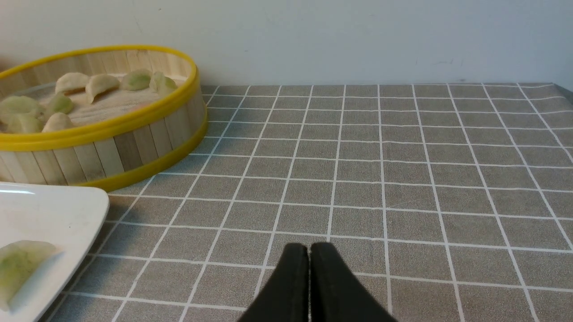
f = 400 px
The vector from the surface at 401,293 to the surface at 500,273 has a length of 7.4 cm.
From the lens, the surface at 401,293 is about 27.8 cm away.
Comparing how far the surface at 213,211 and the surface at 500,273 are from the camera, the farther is the surface at 213,211.
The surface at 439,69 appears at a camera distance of 54.6 cm.
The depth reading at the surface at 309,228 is 33.4 cm.
